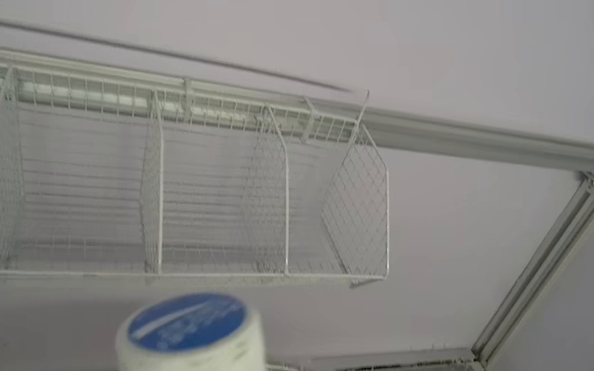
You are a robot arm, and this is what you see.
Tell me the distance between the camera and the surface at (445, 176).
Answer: 64.7 centimeters
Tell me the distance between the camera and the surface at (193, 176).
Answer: 53.8 centimeters
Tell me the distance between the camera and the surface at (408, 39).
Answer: 51.8 centimeters
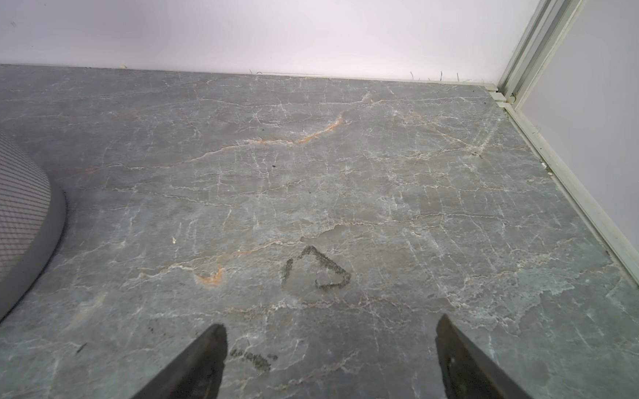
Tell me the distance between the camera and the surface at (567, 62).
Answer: 30.8 centimeters
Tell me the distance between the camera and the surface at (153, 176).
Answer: 24.6 centimeters
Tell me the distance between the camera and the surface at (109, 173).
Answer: 25.0 centimeters
